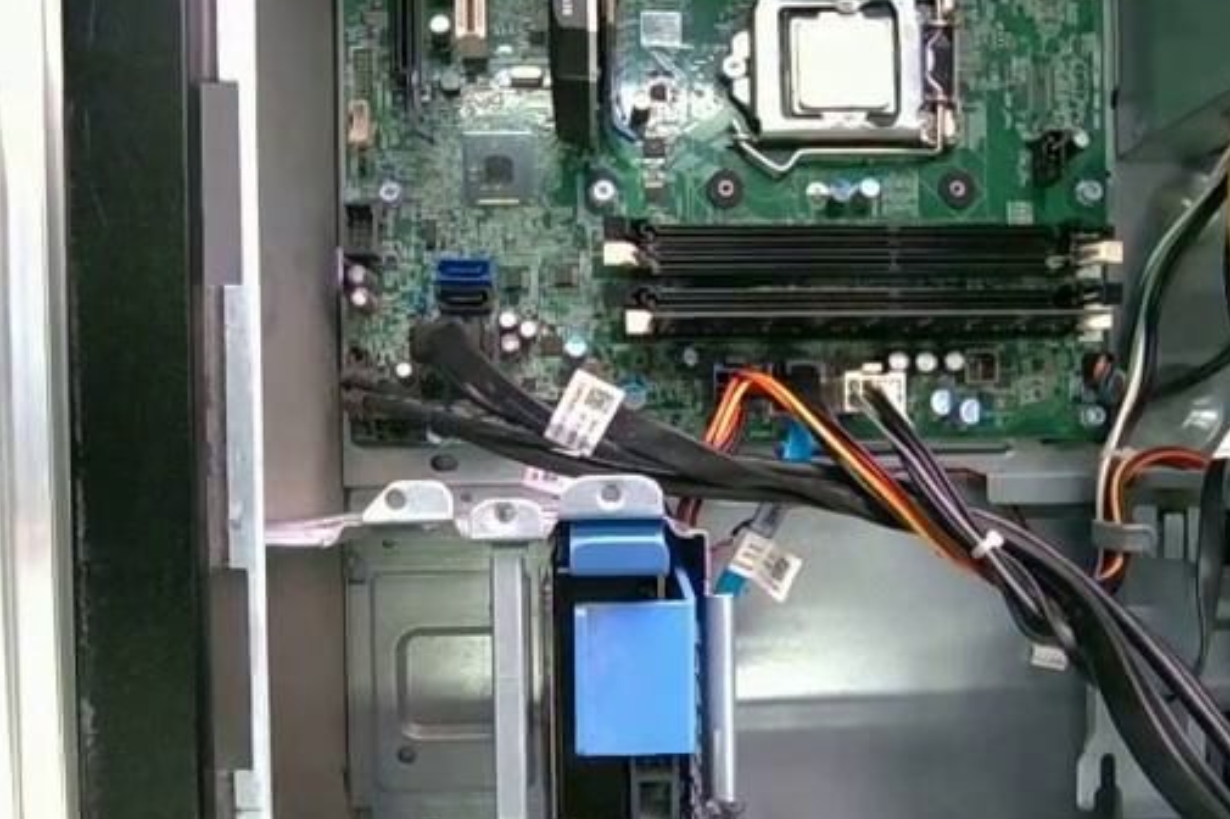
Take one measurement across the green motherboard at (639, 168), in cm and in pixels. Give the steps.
True span ≈ 24.3 cm
Edges: (347, 168), (1104, 168)
Apparent span = 1104 − 347 = 757 px
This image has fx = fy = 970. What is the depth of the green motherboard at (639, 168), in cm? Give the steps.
Distance from the camera = focal length × true span ÷ apparent span = 970 × 24.3 ÷ 757 = 31.1 cm
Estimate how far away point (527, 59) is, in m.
0.303
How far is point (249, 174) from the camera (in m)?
0.152
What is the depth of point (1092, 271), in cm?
30.0
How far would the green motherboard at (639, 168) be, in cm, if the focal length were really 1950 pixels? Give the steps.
Distance from the camera = focal length × true span ÷ apparent span = 1950 × 24.3 ÷ 757 = 62.6 cm
